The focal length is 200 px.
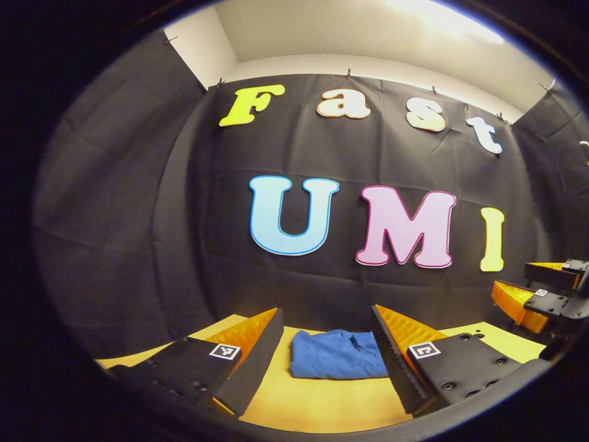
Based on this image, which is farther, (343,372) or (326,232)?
(326,232)

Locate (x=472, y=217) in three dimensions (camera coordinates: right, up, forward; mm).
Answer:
(631, 22, 486)

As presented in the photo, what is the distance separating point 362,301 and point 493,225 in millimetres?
605

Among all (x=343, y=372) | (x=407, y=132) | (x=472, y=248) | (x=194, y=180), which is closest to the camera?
(x=343, y=372)

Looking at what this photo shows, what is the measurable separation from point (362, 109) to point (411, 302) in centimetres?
89.7

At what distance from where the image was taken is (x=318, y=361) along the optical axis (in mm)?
372

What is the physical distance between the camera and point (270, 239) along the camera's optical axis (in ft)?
2.151

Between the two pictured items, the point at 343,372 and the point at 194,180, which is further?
the point at 194,180

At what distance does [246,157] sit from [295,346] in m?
0.762

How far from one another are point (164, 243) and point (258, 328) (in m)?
0.756

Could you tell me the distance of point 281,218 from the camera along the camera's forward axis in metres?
0.664

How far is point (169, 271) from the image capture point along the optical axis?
65.8 cm

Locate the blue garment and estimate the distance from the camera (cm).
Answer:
(334, 362), 36.9 cm

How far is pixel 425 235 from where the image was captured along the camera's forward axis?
1.732ft

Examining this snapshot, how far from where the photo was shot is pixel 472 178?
1.682 feet

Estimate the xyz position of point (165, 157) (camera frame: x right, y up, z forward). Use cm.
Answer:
(-60.1, 32.2, 70.7)

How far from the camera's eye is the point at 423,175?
1.895 ft

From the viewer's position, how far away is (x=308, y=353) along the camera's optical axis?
1.304 feet

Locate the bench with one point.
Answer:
(325, 405)
